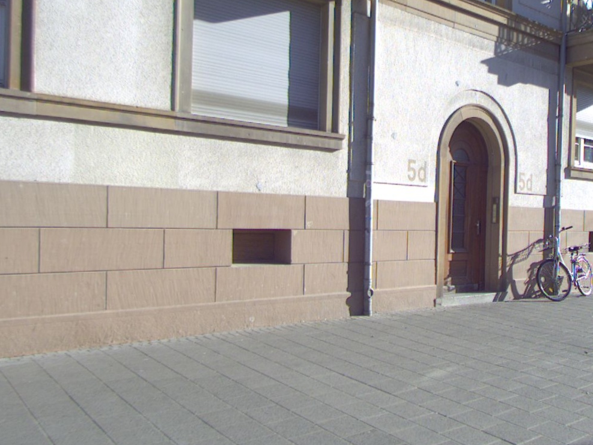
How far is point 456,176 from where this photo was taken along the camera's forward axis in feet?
31.7

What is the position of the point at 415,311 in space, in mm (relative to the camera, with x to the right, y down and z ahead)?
(1674, 1199, 8220)

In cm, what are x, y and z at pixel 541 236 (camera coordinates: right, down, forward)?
(442, 24, 1042)

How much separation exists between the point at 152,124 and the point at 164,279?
1576mm

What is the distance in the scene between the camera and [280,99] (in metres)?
7.54

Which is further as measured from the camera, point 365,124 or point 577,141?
point 577,141

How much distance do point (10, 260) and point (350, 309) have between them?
4.07 metres

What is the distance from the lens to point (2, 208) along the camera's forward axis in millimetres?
5683

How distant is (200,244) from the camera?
6.77 m

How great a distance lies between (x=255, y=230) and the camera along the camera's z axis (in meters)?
7.49

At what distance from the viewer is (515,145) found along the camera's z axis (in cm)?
996

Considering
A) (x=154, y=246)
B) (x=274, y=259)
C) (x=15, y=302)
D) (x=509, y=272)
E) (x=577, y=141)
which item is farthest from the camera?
(x=577, y=141)

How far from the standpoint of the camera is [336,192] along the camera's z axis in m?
7.85

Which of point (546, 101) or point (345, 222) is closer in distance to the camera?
point (345, 222)

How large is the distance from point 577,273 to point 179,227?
7.49 meters

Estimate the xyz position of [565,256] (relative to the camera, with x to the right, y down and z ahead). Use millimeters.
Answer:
(5104, 617, 10882)

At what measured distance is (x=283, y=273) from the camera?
7.37 metres

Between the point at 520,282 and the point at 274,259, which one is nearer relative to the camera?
the point at 274,259

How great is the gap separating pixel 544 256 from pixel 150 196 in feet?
24.0

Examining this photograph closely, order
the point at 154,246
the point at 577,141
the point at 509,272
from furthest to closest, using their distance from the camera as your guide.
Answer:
1. the point at 577,141
2. the point at 509,272
3. the point at 154,246

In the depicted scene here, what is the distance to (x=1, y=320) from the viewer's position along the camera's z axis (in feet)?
18.7

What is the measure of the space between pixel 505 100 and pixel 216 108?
5224mm

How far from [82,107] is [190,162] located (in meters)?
1.24
